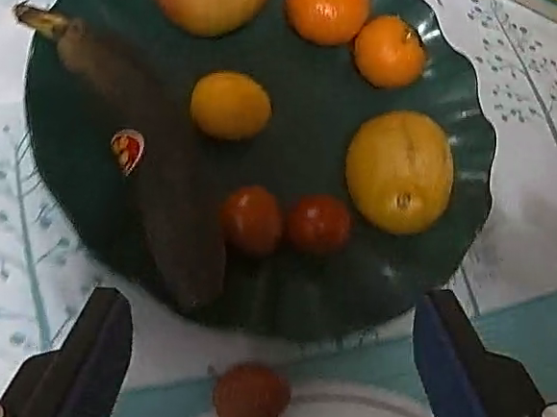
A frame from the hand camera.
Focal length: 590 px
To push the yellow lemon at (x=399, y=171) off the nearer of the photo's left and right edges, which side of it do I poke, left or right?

left

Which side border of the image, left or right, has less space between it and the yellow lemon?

right

